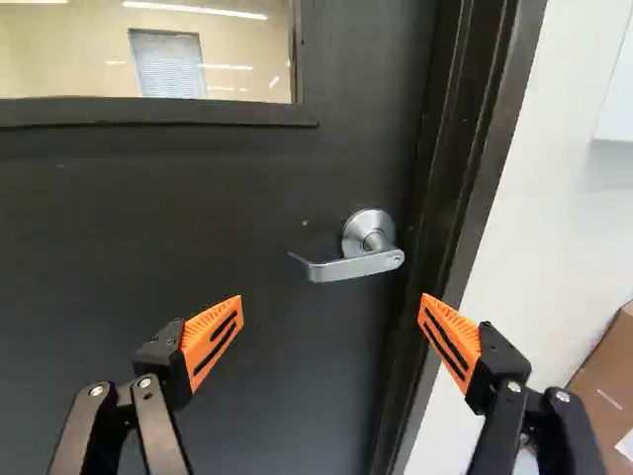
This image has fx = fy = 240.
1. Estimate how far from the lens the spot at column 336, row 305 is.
Estimated at 37.7 centimeters.
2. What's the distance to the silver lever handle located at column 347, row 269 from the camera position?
That's 26.8 centimeters.
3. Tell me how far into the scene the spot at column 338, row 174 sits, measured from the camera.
Roughly 29.0 centimeters.
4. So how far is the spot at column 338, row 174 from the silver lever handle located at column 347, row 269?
Just about 11.7 centimeters.
